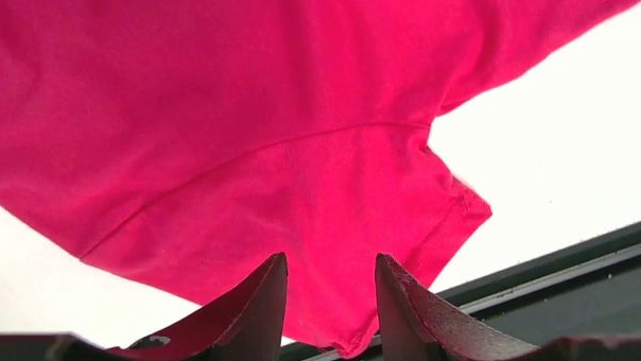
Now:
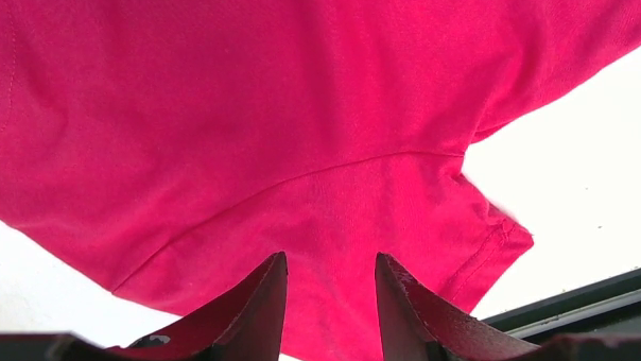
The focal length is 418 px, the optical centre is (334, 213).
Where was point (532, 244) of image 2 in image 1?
[490, 215]
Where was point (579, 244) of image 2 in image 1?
[532, 218]
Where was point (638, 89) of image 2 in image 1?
[583, 73]
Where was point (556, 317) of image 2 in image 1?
[511, 290]
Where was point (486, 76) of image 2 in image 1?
[451, 54]
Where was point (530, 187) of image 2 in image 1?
[489, 161]
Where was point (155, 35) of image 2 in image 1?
out of view
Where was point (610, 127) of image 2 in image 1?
[560, 107]
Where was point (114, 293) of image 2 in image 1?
[82, 260]
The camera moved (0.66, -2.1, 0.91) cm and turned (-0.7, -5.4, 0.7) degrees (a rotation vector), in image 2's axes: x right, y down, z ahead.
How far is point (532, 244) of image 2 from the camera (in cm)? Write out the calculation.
Same point in image 1: (490, 215)
Lens distortion: small
Corrected for the turn = (490, 215) rotated by (0.7, 5.4, -0.7) degrees = (537, 208)
Disparity in y = 208 - 244 = -36 px
Pixels from centre = 208 - 213 = -5 px
Depth = (focal length * move down - pixels from centre * move ahead) / disparity = (418 * (-2.1) - (-5) * 0.91) / (-36) = (-877.8 - (-4.55)) / (-36) = -873.25 / (-36) = 24.3 cm
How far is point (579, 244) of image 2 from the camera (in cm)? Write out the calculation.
Same point in image 1: (532, 218)
Lens distortion: small
Corrected for the turn = (532, 218) rotated by (0.7, 5.4, -0.7) degrees = (583, 210)
Disparity in y = 210 - 244 = -34 px
Pixels from centre = 210 - 213 = -3 px
Depth = (focal length * move down - pixels from centre * move ahead) / disparity = (418 * (-2.1) - (-3) * 0.91) / (-34) = (-877.8 - (-2.73)) / (-34) = -875.07 / (-34) = 25.7 cm
